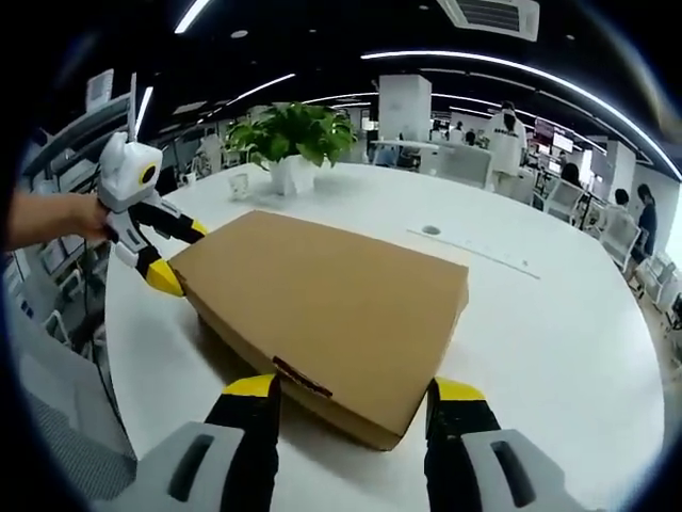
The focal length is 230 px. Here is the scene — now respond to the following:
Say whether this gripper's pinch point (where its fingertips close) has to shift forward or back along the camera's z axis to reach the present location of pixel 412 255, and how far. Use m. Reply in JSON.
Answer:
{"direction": "forward", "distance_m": 0.053}

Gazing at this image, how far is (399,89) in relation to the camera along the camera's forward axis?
377.9 cm

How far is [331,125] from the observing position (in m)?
0.55

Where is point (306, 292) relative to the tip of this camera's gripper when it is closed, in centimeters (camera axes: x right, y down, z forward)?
(-4.1, -4.2, 2.4)

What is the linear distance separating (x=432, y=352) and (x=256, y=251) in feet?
0.56

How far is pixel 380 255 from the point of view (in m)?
0.18

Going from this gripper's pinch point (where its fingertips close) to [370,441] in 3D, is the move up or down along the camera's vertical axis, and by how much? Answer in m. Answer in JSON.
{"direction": "down", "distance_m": 0.040}

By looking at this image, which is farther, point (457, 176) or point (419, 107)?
point (419, 107)

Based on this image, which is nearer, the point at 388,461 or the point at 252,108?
the point at 388,461

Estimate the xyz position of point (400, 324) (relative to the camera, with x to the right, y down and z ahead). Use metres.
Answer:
(0.029, 0.030, 0.126)

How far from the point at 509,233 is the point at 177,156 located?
23.159 ft

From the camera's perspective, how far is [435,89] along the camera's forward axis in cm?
423.5

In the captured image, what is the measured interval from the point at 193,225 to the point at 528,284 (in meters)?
0.52

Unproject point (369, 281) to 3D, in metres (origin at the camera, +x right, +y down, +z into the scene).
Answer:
(0.013, 0.005, 0.158)

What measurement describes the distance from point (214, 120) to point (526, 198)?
24.409ft

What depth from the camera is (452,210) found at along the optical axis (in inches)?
21.70

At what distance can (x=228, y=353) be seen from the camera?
0.706 ft

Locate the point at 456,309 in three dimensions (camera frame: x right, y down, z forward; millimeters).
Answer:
(69, 24, 134)

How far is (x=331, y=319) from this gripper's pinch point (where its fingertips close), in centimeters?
3.6

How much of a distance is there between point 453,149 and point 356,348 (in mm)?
1860

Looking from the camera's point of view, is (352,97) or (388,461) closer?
(388,461)

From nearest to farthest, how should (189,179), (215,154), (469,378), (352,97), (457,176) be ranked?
(469,378) → (189,179) → (457,176) → (215,154) → (352,97)

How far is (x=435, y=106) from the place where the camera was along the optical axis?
15.771 ft

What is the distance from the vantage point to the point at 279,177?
0.63m

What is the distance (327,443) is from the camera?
0.482 ft

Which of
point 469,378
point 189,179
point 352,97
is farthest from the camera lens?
point 352,97

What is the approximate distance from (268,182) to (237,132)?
0.33 metres
